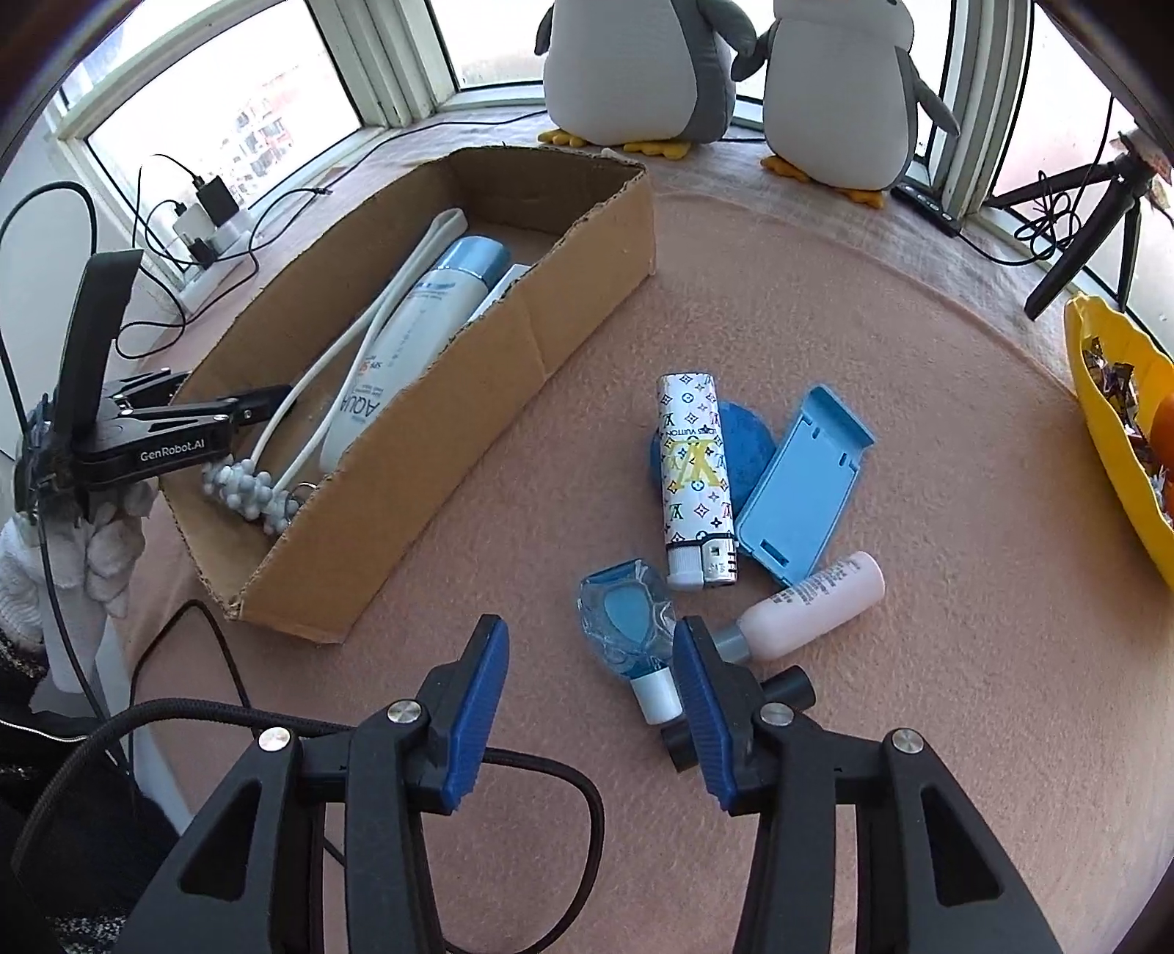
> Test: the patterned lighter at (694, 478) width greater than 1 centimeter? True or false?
true
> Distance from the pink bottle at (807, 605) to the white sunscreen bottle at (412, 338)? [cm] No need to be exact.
Roughly 19 centimeters in a straight line.
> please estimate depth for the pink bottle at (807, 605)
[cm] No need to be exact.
The camera is 13 centimeters from the pink bottle at (807, 605).
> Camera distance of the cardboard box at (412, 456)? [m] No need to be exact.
The camera is 0.15 meters from the cardboard box at (412, 456).
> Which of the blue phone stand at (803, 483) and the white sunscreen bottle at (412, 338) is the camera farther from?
The white sunscreen bottle is farther.
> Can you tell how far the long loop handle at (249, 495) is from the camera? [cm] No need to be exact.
It's roughly 16 centimeters from the lens.
